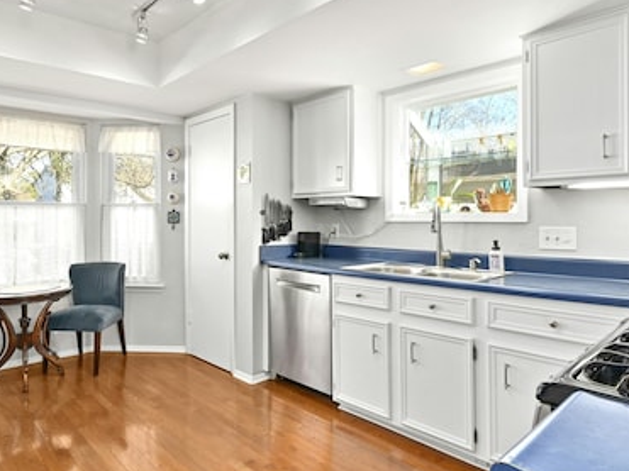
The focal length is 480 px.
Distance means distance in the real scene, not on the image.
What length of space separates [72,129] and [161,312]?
1.86 meters

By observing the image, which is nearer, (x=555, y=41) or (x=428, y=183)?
(x=555, y=41)

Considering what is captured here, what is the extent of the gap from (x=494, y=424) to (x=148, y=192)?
11.1 ft

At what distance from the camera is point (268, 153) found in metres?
3.77

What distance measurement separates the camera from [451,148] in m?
3.46

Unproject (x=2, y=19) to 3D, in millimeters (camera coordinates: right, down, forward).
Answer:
(-1920, -1330, 2698)

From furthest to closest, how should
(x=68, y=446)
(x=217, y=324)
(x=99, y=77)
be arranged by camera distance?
(x=217, y=324) > (x=99, y=77) > (x=68, y=446)

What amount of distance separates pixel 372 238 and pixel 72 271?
254cm

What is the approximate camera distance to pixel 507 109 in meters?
3.18

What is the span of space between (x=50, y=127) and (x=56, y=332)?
1809 mm

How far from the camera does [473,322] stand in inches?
99.1

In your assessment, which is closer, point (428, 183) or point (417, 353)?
point (417, 353)

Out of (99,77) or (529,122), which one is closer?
(529,122)

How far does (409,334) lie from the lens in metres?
2.77

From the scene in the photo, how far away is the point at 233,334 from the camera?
3.78 meters

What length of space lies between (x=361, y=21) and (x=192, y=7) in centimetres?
121

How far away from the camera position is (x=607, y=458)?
66cm

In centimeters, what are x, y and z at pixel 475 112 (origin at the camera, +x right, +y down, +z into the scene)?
(106, -83, 333)

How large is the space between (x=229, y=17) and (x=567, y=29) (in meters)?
1.78

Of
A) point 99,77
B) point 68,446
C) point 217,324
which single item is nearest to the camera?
point 68,446

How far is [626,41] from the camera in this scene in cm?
230

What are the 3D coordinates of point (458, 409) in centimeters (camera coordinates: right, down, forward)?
(72, 89, 256)

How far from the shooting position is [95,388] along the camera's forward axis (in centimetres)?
335
